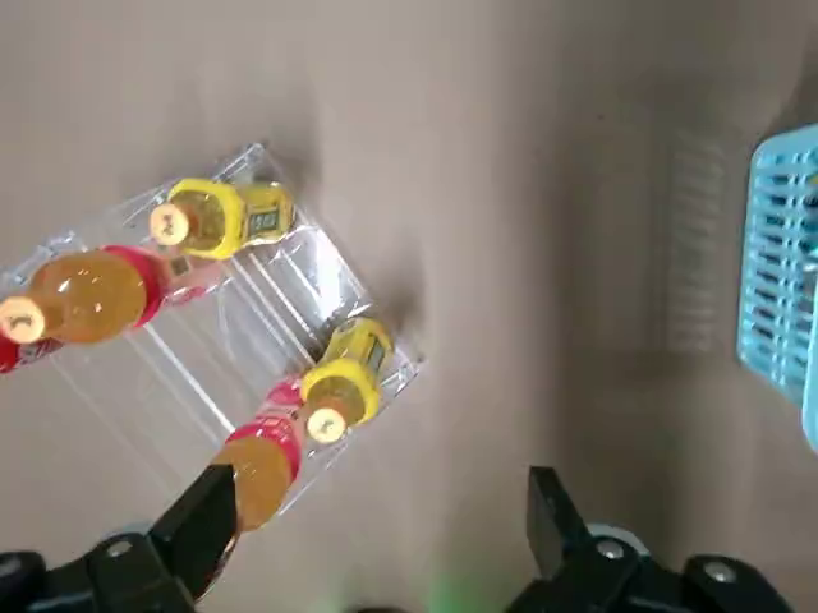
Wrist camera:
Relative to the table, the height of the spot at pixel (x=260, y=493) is 0.252m.
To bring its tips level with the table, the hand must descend 0.424m.
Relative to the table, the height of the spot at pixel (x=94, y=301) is 0.253m.
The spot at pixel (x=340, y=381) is 0.177m above the table.
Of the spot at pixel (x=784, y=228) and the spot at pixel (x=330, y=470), the spot at pixel (x=784, y=228) is higher.
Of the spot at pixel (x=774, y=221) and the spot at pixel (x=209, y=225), the spot at pixel (x=774, y=221) is lower.
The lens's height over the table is 0.563m.
